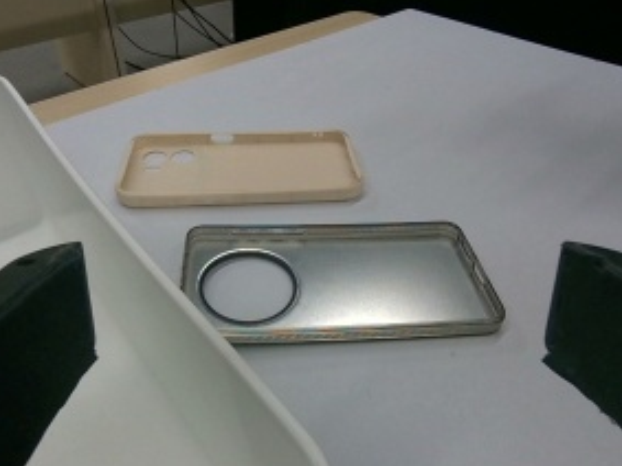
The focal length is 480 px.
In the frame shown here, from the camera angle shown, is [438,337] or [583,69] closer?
[438,337]

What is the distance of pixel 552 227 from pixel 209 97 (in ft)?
0.991

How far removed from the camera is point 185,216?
30.2 centimetres

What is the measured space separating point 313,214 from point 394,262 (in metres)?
0.063

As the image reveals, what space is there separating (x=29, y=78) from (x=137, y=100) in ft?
6.514

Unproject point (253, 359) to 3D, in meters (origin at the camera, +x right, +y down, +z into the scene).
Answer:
(-0.027, 0.059, 0.224)

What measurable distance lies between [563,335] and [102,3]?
5.849 feet

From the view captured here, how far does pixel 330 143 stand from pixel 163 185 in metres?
0.135

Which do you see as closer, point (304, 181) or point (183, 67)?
point (304, 181)

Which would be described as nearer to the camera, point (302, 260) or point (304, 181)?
point (302, 260)

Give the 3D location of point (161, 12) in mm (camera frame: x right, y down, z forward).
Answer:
(-540, -797, 1670)

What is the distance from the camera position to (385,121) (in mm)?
417

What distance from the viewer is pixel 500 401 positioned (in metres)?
0.217

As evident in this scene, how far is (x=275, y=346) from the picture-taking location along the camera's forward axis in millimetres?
231

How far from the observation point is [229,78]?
47.3cm

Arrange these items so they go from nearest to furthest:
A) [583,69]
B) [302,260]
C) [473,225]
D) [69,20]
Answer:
1. [302,260]
2. [473,225]
3. [583,69]
4. [69,20]

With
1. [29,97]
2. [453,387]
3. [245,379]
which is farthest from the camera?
[29,97]

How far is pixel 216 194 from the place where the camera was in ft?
1.014

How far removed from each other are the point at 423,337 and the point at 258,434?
136 mm

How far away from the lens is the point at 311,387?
21.5 cm

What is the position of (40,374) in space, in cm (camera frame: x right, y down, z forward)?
(-4.2, 2.2, 7.1)

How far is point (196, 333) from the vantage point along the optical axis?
12.9 cm

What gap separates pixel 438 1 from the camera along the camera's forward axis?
120.2 centimetres
